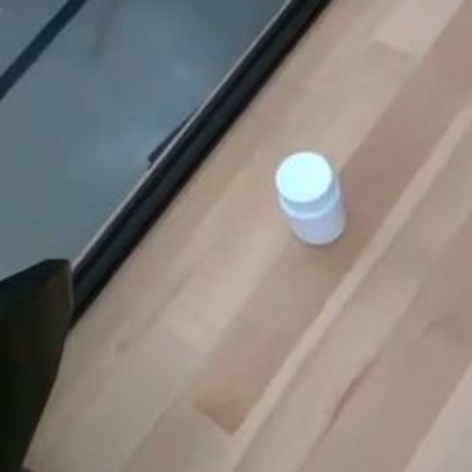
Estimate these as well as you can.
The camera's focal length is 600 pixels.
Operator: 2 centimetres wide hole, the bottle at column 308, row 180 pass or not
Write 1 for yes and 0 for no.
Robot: 0
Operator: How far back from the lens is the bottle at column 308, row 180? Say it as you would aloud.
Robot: Thirty-eight centimetres.
